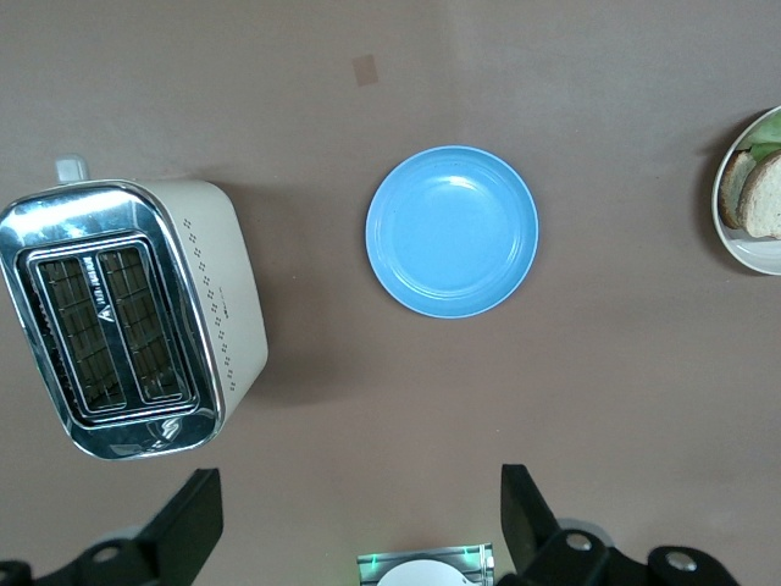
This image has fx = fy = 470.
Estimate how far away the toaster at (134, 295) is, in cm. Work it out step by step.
Actual size ≈ 24.3 cm
Opposite edges: (100, 181), (181, 450)
Size in pixels = √((181 − 100)² + (450 − 181)²) = 281 px
Depth = focal length × actual size ÷ size in pixels = 470 × 24.3 ÷ 281 = 40.6 cm
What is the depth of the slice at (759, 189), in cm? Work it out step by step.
Actual size ≈ 8.5 cm
Opposite edges: (759, 164), (759, 236)
Size in pixels = 236 − 164 = 72 px
Depth = focal length × actual size ÷ size in pixels = 470 × 8.5 ÷ 72 = 55.5 cm
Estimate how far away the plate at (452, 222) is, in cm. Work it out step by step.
Actual size ≈ 19.9 cm
Opposite edges: (452, 145), (452, 318)
Size in pixels = 318 − 145 = 173 px
Depth = focal length × actual size ÷ size in pixels = 470 × 19.9 ÷ 173 = 54.1 cm
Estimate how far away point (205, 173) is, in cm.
54.6
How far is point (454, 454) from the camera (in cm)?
64.0
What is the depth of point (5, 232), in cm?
37.9
